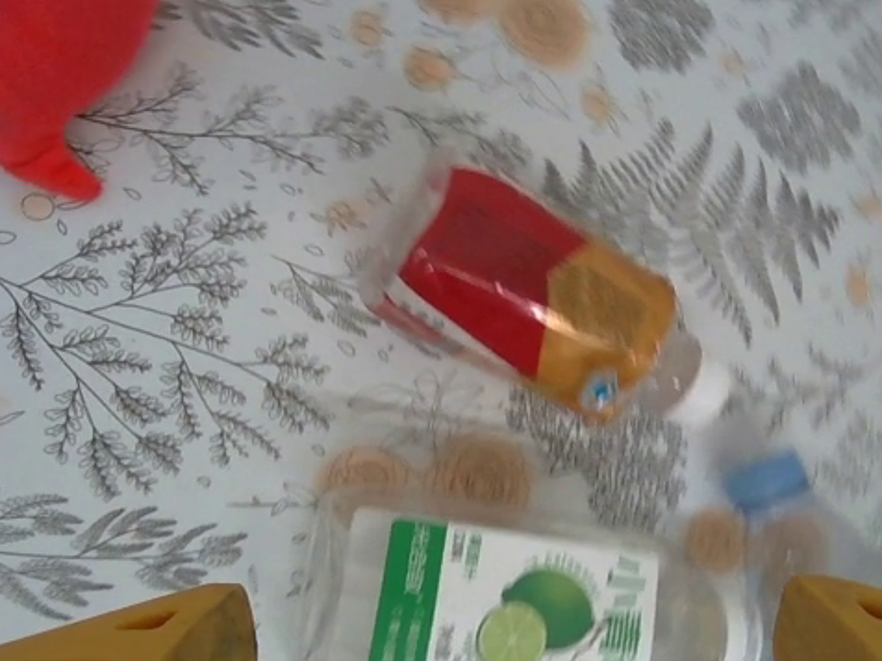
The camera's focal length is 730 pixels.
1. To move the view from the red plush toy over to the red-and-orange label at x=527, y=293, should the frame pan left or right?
right
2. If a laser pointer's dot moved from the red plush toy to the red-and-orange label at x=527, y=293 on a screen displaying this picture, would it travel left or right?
right
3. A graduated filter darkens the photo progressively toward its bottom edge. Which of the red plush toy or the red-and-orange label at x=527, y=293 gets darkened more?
the red-and-orange label
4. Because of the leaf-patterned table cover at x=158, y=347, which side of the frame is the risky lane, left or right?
left
